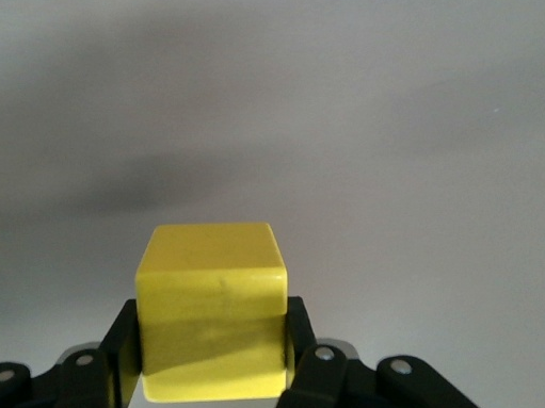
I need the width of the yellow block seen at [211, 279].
5 centimeters
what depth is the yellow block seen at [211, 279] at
13 centimeters
